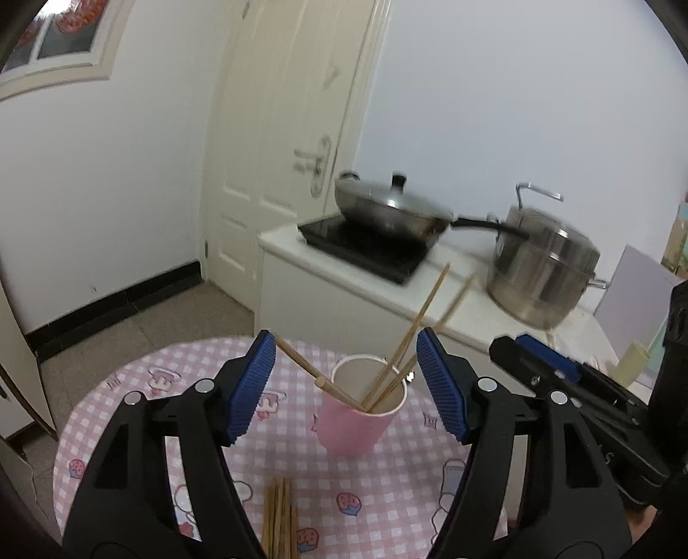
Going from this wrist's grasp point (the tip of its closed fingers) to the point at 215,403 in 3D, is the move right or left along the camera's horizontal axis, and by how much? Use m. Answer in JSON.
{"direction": "left", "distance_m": 0.042}

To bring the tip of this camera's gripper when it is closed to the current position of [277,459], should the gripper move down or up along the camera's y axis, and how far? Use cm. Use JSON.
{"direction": "down", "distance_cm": 18.6}

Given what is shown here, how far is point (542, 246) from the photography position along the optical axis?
1.470 feet

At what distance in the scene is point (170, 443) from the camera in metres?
0.204

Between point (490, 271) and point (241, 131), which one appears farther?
point (241, 131)

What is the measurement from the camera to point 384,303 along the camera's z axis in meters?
0.488

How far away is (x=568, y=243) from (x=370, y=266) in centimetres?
43.2

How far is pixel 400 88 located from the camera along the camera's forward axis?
773 mm

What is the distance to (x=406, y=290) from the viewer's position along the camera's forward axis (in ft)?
1.728

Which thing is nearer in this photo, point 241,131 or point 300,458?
point 300,458

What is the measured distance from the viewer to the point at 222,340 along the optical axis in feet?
1.250

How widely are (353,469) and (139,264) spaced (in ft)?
5.200

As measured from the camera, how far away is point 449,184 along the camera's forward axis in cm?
81.1

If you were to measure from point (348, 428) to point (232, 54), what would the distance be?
1.682m

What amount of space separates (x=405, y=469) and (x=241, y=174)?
136.0cm

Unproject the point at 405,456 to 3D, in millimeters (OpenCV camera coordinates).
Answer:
(75, 241, 267)

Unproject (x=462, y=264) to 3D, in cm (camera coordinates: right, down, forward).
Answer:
(34.7, -0.2, 74.5)

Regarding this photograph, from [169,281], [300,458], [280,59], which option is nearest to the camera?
[300,458]

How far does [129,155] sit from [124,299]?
0.826 m

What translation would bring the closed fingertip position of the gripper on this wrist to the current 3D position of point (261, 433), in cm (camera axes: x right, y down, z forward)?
(-10.1, 16.7, 13.1)

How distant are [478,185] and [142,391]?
3.188 feet

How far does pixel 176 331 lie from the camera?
1.169m

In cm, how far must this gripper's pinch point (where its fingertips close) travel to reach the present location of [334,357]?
30.1

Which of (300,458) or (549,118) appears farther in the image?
(549,118)

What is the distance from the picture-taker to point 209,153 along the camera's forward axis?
130.5 cm

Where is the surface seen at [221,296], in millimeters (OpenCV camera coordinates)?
(-782, 199, 1541)

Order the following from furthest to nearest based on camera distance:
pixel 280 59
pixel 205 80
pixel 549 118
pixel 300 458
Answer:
1. pixel 205 80
2. pixel 280 59
3. pixel 549 118
4. pixel 300 458
